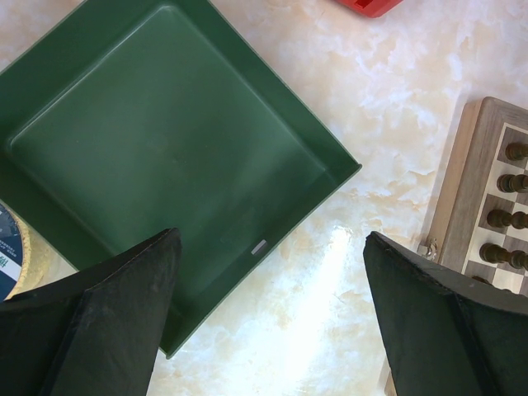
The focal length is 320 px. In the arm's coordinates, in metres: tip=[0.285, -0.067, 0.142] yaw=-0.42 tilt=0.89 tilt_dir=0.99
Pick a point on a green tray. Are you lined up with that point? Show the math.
Green tray: pixel (145, 123)
Going straight down, the gripper lands at: (243, 221)
Gap right in the picture ~ -0.080 m
Gap up in the picture ~ 0.080 m
Picture right, in the arm's axes = (cos(yaw), sin(yaw)) = (cos(-0.42), sin(-0.42)) = (0.913, -0.408)
Picture up, in the arm's axes = (-sin(yaw), cos(yaw)) = (0.408, 0.913)
Move = gap right * picture right + gap up * picture up = -0.080 * (0.913, -0.408) + 0.080 * (0.408, 0.913) = (-0.040, 0.106) m
Target = tip + move = (0.285, -0.067) + (-0.040, 0.106) = (0.245, 0.039) m
Distance to move = sqrt((-0.040)**2 + 0.106**2) = 0.113 m
Lined up (within 0.02 m)? 0.113 >= 0.02, so no
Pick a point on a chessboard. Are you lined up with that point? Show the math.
Chessboard: pixel (492, 125)
Going straight down, the gripper lands at: (243, 221)
Gap right in the picture ~ 0.215 m
Gap up in the picture ~ 0.083 m
Picture right, in the arm's axes = (cos(yaw), sin(yaw)) = (cos(-0.42), sin(-0.42)) = (0.913, -0.408)
Picture up, in the arm's axes = (-sin(yaw), cos(yaw)) = (0.408, 0.913)
Move = gap right * picture right + gap up * picture up = 0.215 * (0.913, -0.408) + 0.083 * (0.408, 0.913) = (0.230, -0.012) m
Target = tip + move = (0.285, -0.067) + (0.230, -0.012) = (0.515, -0.079) m
Distance to move = sqrt(0.230**2 + (-0.012)**2) = 0.230 m
Lined up (within 0.02 m)? 0.230 >= 0.02, so no
